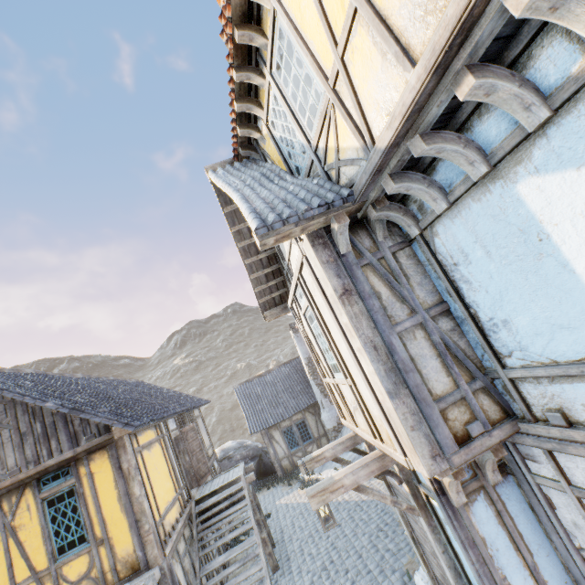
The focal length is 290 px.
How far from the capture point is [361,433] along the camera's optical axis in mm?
5059

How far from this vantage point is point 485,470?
3438 millimetres

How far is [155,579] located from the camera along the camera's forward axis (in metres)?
6.07

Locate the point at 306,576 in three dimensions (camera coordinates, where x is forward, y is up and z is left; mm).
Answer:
(8617, -8361, -417)

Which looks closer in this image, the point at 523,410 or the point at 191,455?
the point at 523,410

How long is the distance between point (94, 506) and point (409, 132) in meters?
9.20

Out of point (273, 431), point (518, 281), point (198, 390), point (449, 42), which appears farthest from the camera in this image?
point (198, 390)

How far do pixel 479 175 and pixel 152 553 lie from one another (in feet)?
30.1

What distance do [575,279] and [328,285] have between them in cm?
219

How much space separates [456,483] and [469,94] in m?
3.85

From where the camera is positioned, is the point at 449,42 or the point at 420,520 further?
the point at 420,520

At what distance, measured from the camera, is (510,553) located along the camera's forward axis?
335cm

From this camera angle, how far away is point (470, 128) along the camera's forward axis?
2.49 metres

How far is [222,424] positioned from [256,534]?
152ft

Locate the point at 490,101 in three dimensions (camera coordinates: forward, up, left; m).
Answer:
(2.06, 1.35, -1.40)

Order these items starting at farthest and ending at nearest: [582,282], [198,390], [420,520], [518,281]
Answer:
[198,390]
[420,520]
[518,281]
[582,282]

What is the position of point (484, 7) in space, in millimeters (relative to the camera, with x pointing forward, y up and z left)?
(1673, 1628, -1100)

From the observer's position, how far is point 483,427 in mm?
3113

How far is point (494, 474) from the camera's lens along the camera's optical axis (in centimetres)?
345

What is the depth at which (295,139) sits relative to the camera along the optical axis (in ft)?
13.8

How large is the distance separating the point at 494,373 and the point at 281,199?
3.13 m

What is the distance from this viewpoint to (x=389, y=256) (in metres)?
3.58

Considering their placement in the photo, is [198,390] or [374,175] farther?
[198,390]
